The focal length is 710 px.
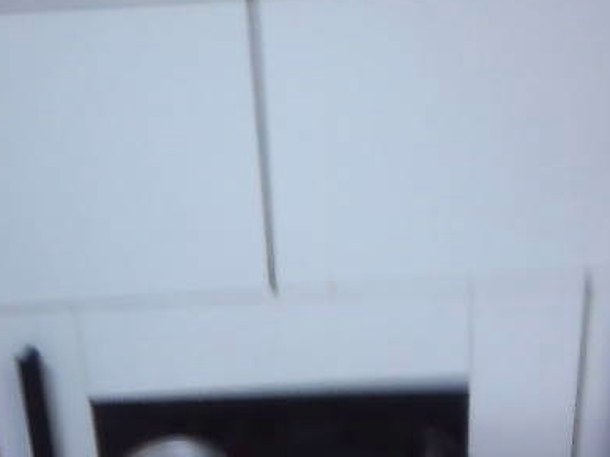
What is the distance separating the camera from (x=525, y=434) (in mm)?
533

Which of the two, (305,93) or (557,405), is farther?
(557,405)

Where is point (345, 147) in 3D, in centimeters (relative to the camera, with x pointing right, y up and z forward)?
(2.5, 4.9, 43.5)

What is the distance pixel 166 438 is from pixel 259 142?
0.747 ft

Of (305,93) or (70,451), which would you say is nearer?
(305,93)

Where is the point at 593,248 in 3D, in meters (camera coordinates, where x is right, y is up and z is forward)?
(0.184, -0.012, 0.480)

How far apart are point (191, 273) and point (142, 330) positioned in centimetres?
5.4

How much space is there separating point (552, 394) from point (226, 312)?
23.4cm

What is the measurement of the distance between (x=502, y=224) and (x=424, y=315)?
0.258 feet

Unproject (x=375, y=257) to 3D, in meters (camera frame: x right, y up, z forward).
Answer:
(0.045, -0.018, 0.468)

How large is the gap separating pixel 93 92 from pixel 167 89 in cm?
4.3

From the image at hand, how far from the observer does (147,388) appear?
1.616 feet

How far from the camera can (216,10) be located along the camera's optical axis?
0.394 metres

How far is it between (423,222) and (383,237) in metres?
0.026

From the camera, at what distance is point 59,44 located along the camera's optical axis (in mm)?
394

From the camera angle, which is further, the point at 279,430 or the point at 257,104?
the point at 279,430

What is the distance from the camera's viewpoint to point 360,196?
1.473 feet

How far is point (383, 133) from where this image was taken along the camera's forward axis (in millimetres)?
433

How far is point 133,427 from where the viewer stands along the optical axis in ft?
1.658

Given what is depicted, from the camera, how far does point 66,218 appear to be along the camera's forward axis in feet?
1.432

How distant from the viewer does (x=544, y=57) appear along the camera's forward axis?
424 mm
